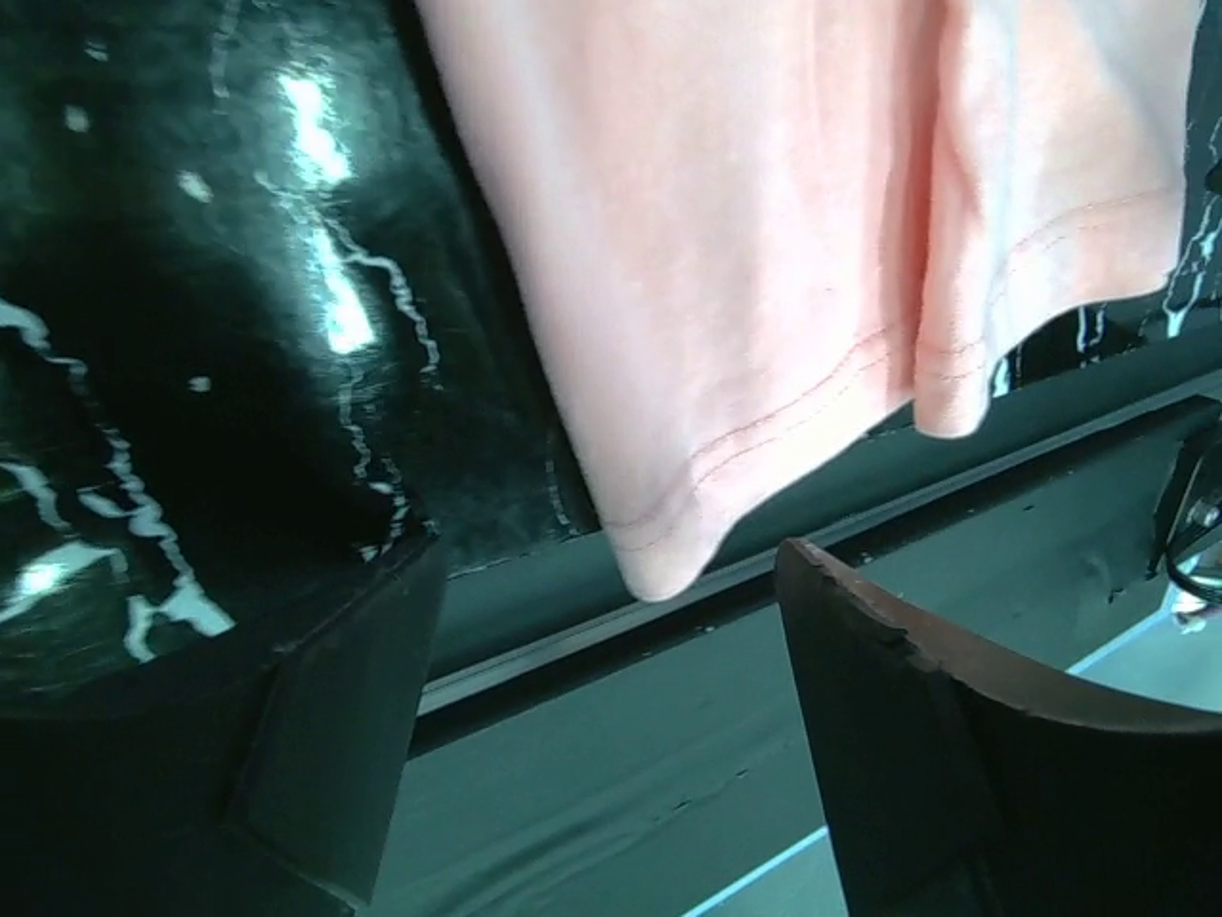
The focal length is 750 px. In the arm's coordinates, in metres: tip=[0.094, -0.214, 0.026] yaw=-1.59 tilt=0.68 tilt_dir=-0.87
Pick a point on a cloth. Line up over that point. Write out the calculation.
Cloth: at (787, 218)
Spot straight below the gripper: (557, 518)
Error right in the image ≈ 0.050 m
Error up in the image ≈ 0.062 m
Image right, in the arm's axes = (cos(yaw), sin(yaw)) = (cos(-1.59), sin(-1.59)) = (-0.019, -1.000)
Image up, in the arm's axes = (-sin(yaw), cos(yaw)) = (1.000, -0.019)
Move = error right × image right + error up × image up = 0.050 × (-0.019, -1.000) + 0.062 × (1.000, -0.019) = (0.061, -0.051) m
New position = tip + move = (0.094, -0.214) + (0.061, -0.051) = (0.155, -0.265) m
Distance to move = √(0.061² + (-0.051)²) = 0.080 m
Lined up already (within 0.02 m)? 0.080 ≥ 0.02, so no
